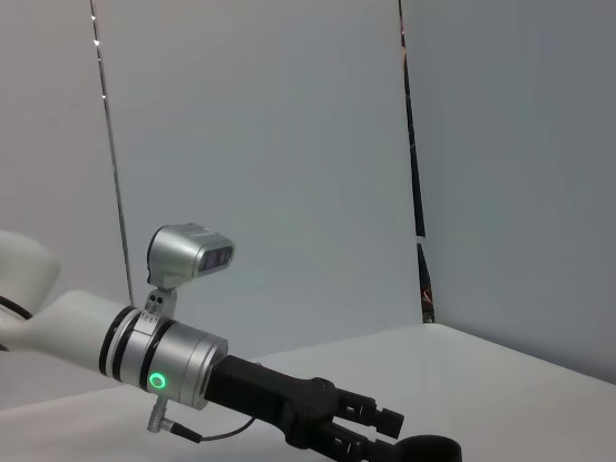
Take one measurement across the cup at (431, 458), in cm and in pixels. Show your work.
Real size ≈ 4.6 cm
Endpoints: (396, 458), (461, 458)
Size in pixels = 461 − 396 = 65 px
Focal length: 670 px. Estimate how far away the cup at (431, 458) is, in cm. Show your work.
Depth = focal length × real size / size in pixels = 670 × 4.6 / 65 = 47.4 cm
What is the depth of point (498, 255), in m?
0.836
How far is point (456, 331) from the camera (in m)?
0.921
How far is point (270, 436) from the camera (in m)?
0.616
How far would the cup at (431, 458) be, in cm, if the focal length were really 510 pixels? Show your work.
Depth = focal length × real size / size in pixels = 510 × 4.6 / 65 = 36.1 cm
